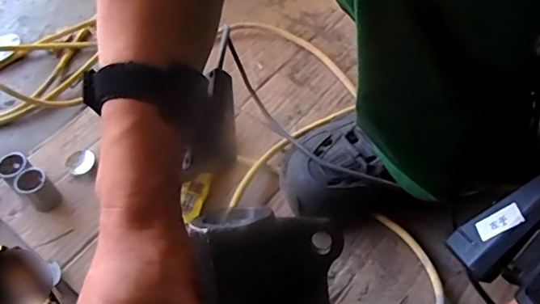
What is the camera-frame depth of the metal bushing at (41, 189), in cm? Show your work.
Edge pixels: (21, 172), (56, 207)
Actual size across the line of sight ≈ 4.9 cm
Size in pixels = √((56 − 21)² + (207 − 172)²) = 49 px
Focal length ≈ 500 px
Depth = focal length × actual size / size in pixels = 500 × 4.9 / 49 = 50.0 cm
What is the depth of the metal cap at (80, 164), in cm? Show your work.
Edge pixels: (64, 163), (95, 163)
Actual size across the line of sight ≈ 3.2 cm
Size in pixels = 95 − 64 = 31 px
Depth = focal length × actual size / size in pixels = 500 × 3.2 / 31 = 51.6 cm
